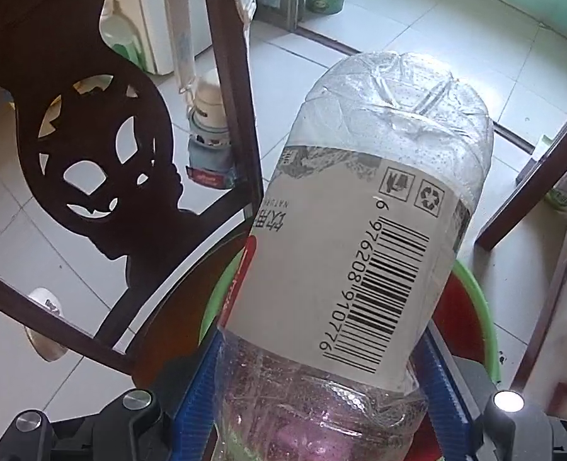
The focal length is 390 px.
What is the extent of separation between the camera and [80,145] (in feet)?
1.05

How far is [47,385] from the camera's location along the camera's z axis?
0.87 meters

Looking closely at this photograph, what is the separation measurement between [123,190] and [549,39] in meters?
2.52

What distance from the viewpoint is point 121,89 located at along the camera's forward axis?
327 mm

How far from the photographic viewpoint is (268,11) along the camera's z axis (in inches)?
62.69

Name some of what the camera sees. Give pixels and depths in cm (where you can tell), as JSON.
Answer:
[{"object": "clear plastic bottle", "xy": [361, 260]}, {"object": "dark carved wooden chair", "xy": [84, 134], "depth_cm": 32.0}]

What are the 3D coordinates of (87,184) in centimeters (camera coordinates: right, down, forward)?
(-20.8, -4.7, 36.9)

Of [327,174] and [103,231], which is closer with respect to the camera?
[327,174]

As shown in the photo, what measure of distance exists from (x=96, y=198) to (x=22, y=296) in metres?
0.13

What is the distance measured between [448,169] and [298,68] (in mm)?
1496

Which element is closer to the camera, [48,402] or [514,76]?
[48,402]

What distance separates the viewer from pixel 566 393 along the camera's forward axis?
0.623 ft

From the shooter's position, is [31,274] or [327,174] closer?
[327,174]

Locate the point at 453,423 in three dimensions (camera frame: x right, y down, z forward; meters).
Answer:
(0.036, 0.043, 0.071)

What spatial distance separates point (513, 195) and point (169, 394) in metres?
1.01

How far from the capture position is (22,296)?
31.9cm

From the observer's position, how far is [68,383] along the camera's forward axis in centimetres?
87.4

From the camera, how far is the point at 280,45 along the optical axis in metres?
1.52
